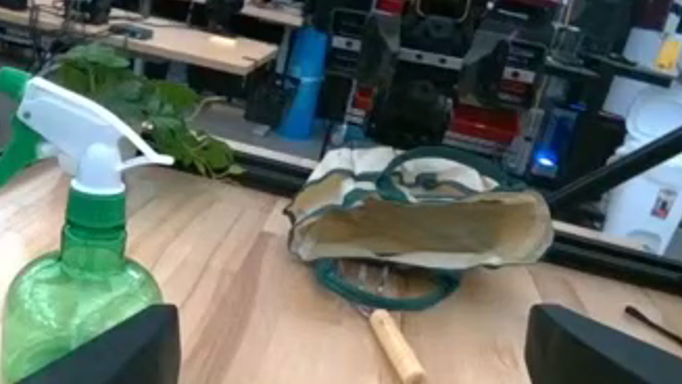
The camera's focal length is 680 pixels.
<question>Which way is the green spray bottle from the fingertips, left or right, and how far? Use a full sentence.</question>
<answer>The left-right offset of the green spray bottle with respect to the end effector is 12 cm left.</answer>
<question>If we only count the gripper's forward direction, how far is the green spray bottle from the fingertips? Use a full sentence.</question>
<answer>The approach-axis offset between the TCP and the green spray bottle is 22 cm.</answer>
